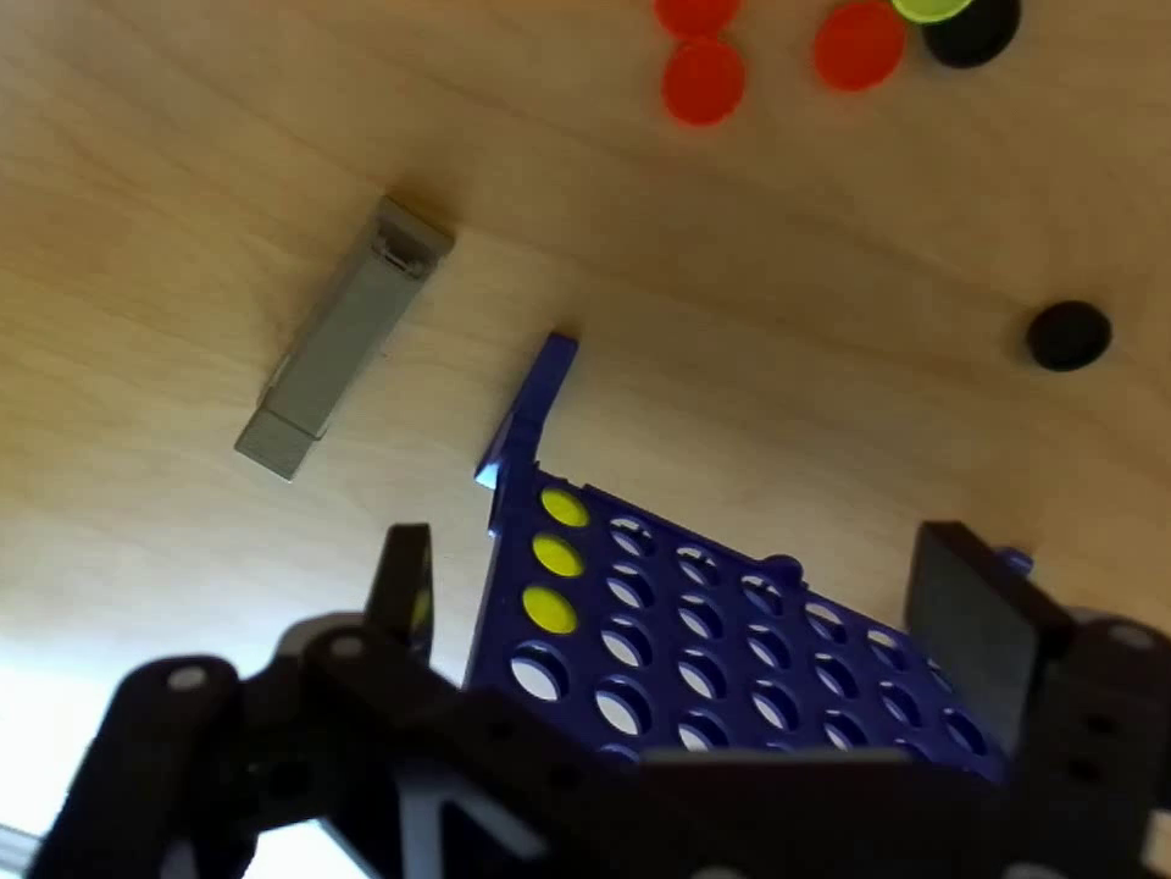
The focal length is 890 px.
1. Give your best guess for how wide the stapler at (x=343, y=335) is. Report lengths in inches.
1.3 in
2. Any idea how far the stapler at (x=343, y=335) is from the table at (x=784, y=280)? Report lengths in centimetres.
19.6 cm
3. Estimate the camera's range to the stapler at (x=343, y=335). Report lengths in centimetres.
39.4 cm
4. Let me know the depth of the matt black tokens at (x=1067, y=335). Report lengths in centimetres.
38.5 cm
